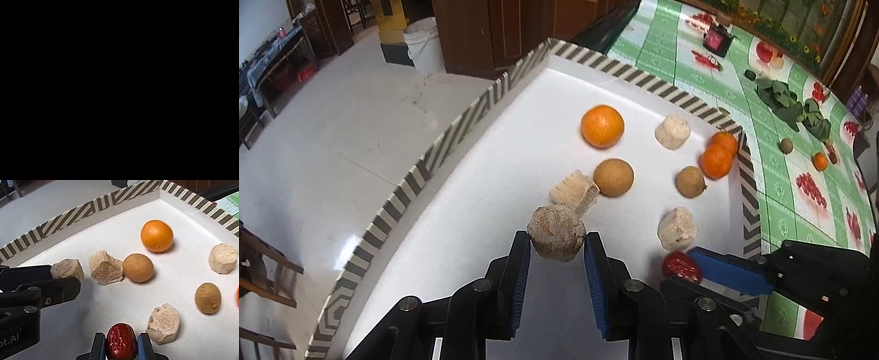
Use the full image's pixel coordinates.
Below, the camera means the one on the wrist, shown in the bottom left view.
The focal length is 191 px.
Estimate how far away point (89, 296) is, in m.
0.182
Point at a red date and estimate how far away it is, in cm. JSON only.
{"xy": [121, 343], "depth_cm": 11.6}
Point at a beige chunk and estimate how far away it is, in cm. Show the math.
Position in the image: (163, 323)
Edges: (159, 345), (168, 303)
Apparent size = sqrt((168 - 159)**2 + (345 - 303)**2) = 43 px
Real size ~ 3.2 cm
Distance from the camera = focal length * real size / apparent size = 191 * 3.2 / 43 = 14.2 cm
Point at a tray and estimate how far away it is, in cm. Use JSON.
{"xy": [209, 350], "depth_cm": 13.5}
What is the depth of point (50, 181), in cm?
296.8
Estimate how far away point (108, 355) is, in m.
0.116
